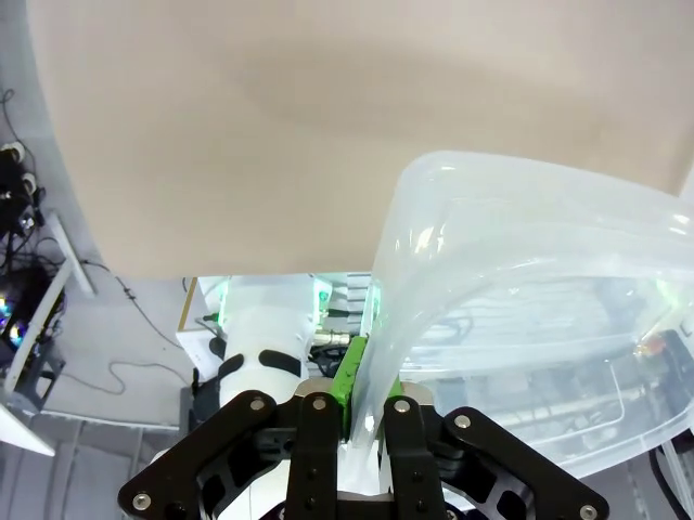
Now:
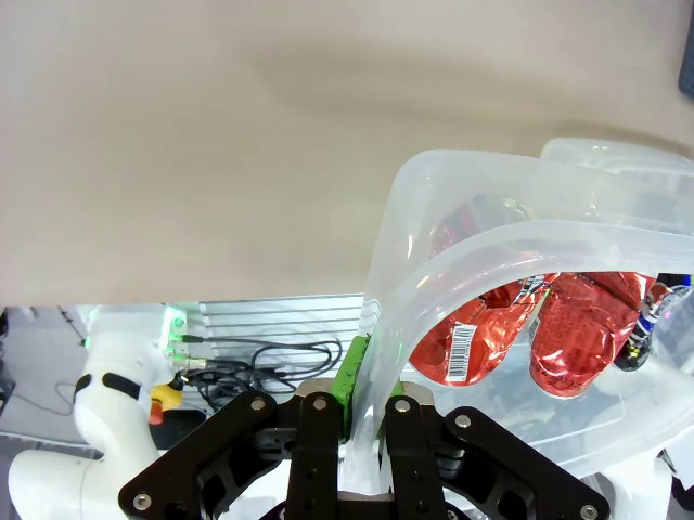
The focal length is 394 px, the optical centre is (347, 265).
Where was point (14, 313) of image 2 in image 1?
[72, 290]
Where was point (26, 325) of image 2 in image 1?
[85, 302]
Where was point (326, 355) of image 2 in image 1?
[455, 331]
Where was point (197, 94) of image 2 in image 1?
[466, 52]
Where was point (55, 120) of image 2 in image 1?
[283, 51]
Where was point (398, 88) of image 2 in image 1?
[623, 80]
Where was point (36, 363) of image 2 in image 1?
[91, 341]
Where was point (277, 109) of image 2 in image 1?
[533, 81]
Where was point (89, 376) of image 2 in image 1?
[241, 355]
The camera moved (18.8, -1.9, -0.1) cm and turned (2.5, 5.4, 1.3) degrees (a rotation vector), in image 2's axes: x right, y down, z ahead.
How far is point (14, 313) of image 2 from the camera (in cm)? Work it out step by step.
Match in image 1: (72, 290)
Lens distortion: too large to triangulate
Depth: about 146.8 cm
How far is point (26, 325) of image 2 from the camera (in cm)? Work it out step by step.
Match in image 1: (85, 302)
Lens distortion: too large to triangulate
Depth: about 153.5 cm
